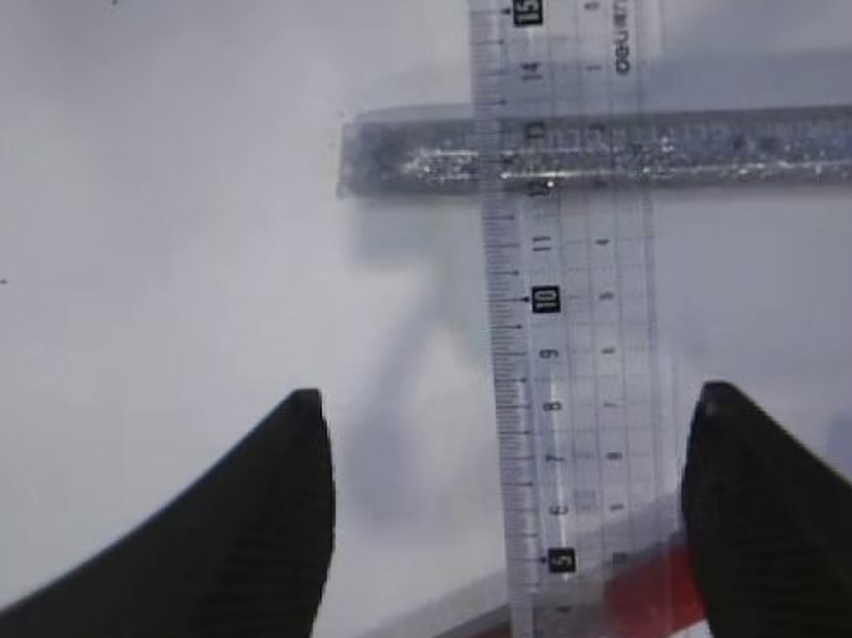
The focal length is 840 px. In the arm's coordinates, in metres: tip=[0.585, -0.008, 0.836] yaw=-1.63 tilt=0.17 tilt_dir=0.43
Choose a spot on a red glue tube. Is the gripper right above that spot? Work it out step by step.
Red glue tube: pixel (649, 601)
Going straight down, the gripper lands at: (518, 307)
Gap right in the image ≈ 0.026 m
Gap up in the image ≈ -0.057 m
Image right, in the arm's axes = (cos(yaw), sin(yaw)) = (cos(-1.63), sin(-1.63)) = (-0.059, -0.998)
Image up, in the arm's axes = (-sin(yaw), cos(yaw)) = (0.998, -0.059)
Move = gap right × image right + gap up × image up = 0.026 × (-0.059, -0.998) + (-0.057) × (0.998, -0.059) = (-0.058, -0.023) m
New position = tip + move = (0.585, -0.008) + (-0.058, -0.023) = (0.527, -0.031) m
Distance to move = √((-0.058)² + (-0.023)²) = 0.062 m
Lined up (within 0.02 m)? 0.062 ≥ 0.02, so no
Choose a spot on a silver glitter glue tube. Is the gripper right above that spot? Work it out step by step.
Silver glitter glue tube: pixel (682, 145)
Going straight down, the gripper lands at: (518, 307)
Gap right in the image ≈ 0.028 m
Gap up in the image ≈ 0.032 m
Image right, in the arm's axes = (cos(yaw), sin(yaw)) = (cos(-1.63), sin(-1.63)) = (-0.059, -0.998)
Image up, in the arm's axes = (-sin(yaw), cos(yaw)) = (0.998, -0.059)
Move = gap right × image right + gap up × image up = 0.028 × (-0.059, -0.998) + 0.032 × (0.998, -0.059) = (0.030, -0.030) m
New position = tip + move = (0.585, -0.008) + (0.030, -0.030) = (0.615, -0.038) m
Distance to move = √(0.030² + (-0.030)²) = 0.042 m
Lined up (within 0.02 m)? 0.042 ≥ 0.02, so no
